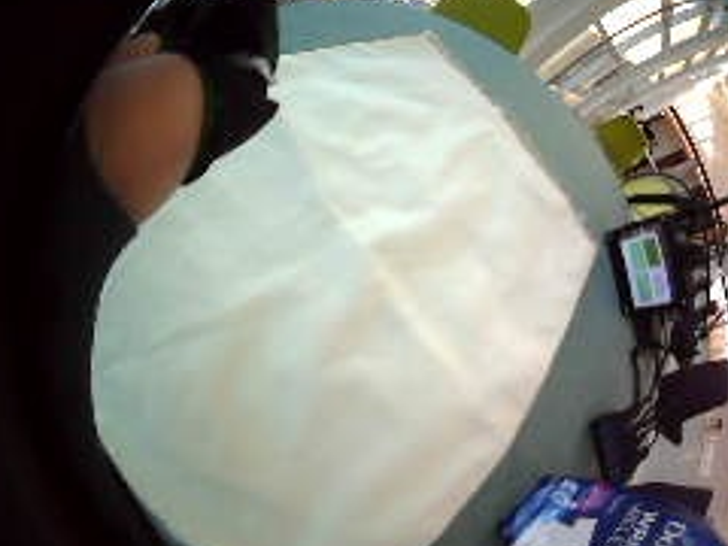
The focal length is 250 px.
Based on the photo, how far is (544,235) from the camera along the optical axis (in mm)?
196

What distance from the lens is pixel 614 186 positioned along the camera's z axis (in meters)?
0.32

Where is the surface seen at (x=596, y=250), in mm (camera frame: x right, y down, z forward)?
(300, -33, 226)

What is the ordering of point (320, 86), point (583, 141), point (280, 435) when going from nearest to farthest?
point (280, 435), point (320, 86), point (583, 141)

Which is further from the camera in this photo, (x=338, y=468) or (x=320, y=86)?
(x=320, y=86)

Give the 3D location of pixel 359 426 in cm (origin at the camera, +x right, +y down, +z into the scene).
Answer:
(-0.7, 8.1, 11.8)

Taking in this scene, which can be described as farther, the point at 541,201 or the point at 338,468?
the point at 541,201

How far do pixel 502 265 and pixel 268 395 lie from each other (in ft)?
0.59

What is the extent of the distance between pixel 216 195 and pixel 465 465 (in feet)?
0.75

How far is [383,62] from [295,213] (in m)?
0.21

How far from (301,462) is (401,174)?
7.45 inches

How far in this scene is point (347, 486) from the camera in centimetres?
10.4

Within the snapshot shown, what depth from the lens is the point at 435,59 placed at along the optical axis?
0.24 meters

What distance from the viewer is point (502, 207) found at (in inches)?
7.42

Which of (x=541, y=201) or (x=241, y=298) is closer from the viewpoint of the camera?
(x=241, y=298)

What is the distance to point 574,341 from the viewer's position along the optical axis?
175mm

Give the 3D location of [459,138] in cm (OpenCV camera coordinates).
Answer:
(8.2, -12.8, 19.8)

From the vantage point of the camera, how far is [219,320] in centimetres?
11.7

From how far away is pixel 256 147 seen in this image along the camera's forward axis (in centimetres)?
14.7

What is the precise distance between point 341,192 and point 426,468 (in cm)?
17.8

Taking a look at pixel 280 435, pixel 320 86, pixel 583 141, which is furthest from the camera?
pixel 583 141

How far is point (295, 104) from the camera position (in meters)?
0.16

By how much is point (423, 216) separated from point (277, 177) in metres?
0.10
